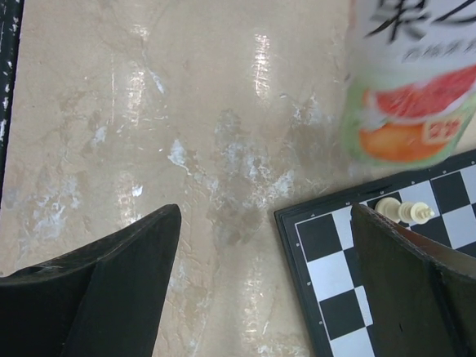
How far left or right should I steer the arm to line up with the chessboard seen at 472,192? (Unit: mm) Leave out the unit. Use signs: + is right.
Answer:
+207
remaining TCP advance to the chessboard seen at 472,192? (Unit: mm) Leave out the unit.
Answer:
108
